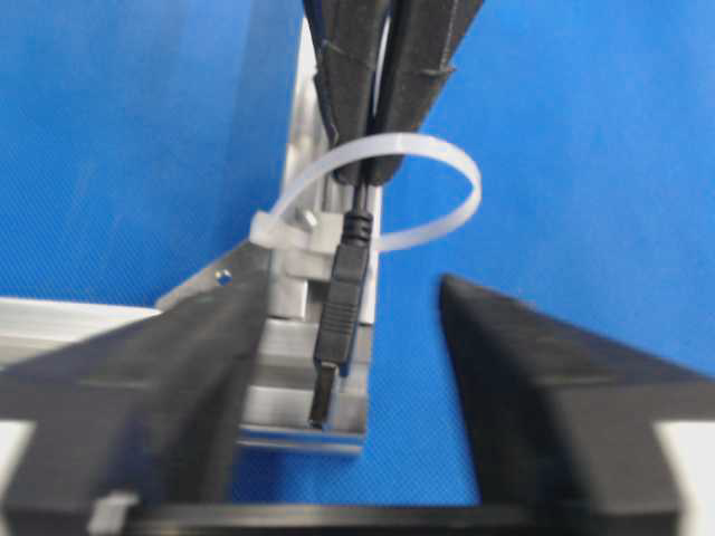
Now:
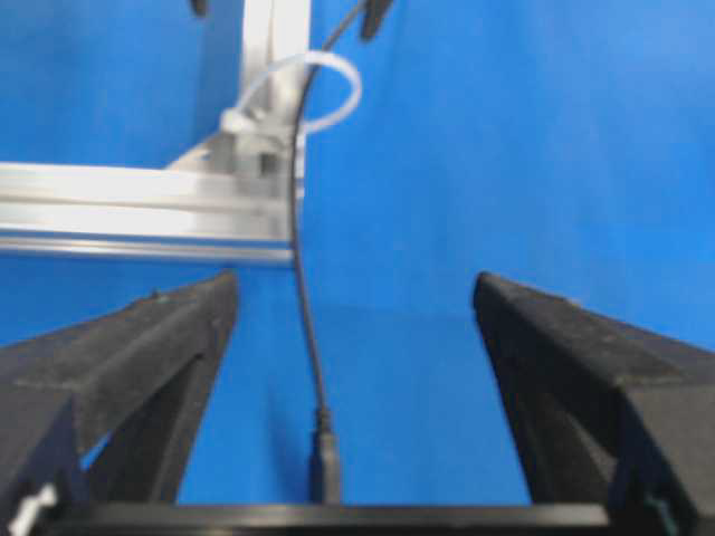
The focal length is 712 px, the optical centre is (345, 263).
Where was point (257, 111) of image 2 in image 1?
[307, 215]
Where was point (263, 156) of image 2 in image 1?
[313, 284]
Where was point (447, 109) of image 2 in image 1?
[594, 200]
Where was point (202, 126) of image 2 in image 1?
[227, 222]
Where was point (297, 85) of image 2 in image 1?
hidden
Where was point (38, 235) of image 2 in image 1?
out of view
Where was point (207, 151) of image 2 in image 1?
[224, 272]
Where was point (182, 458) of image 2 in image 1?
on the gripper
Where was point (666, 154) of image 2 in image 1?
out of view
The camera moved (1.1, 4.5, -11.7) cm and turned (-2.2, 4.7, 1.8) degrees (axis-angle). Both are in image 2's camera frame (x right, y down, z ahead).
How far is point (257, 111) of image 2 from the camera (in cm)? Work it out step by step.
In image 1: (307, 215)
Lens distortion: small
Corrected for the turn = (307, 215) rotated by (2.2, -4.7, -1.8) degrees = (246, 189)
Disparity in y = 189 - 111 = 78 px
Pixels from centre = 189 - 263 = -74 px
Depth = (focal length × move down - pixels from centre × move ahead) / disparity = (712 × 4.5 - (-74) × (-11.7)) / 78 = (3204 - 865.8) / 78 = 2338.2 / 78 = 30.0 cm
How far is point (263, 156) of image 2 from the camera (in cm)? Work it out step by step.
In image 1: (313, 284)
Lens distortion: small
Corrected for the turn = (313, 284) rotated by (2.2, -4.7, -1.8) degrees = (254, 259)
Disparity in y = 259 - 156 = 103 px
Pixels from centre = 259 - 263 = -4 px
Depth = (focal length × move down - pixels from centre × move ahead) / disparity = (712 × 4.5 - (-4) × (-11.7)) / 103 = (3204 - 46.8) / 103 = 3157.2 / 103 = 30.7 cm
